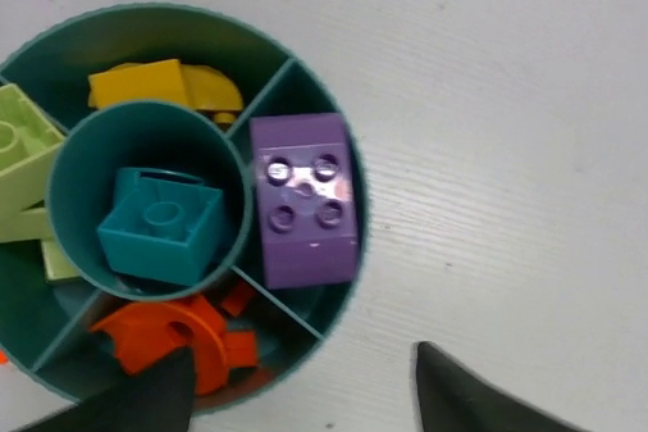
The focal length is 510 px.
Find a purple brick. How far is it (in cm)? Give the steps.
Pixel: (307, 199)
Endpoints: (297, 116), (314, 287)
Span in the image = sqrt((314 - 297)**2 + (287 - 116)**2) = 172 px
Physical span ~ 6.0 cm
Distance = focal length * physical span / span in the image = 510 * 6.0 / 172 = 17.8 cm
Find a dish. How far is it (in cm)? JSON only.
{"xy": [231, 36], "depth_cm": 18.9}
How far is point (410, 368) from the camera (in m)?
0.288
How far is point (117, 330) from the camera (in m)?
0.200
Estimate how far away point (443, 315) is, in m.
0.290
